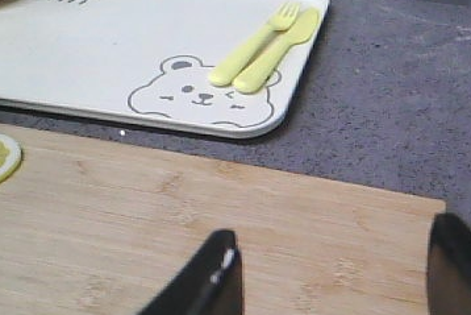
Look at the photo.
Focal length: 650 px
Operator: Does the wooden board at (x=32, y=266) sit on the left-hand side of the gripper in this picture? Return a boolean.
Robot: true
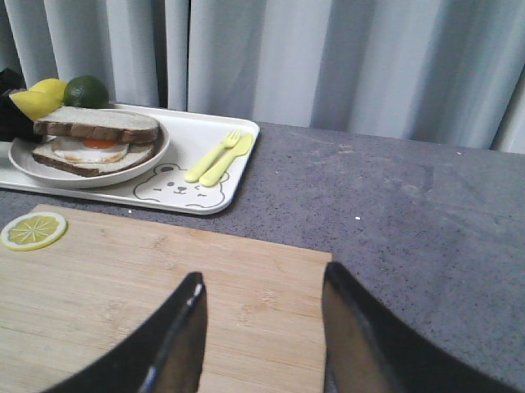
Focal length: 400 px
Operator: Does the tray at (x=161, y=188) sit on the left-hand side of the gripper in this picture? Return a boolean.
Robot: true
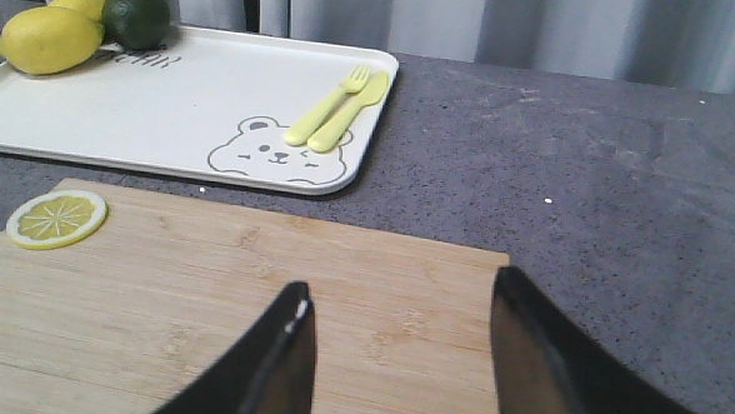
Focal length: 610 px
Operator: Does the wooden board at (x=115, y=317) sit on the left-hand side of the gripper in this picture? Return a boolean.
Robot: true
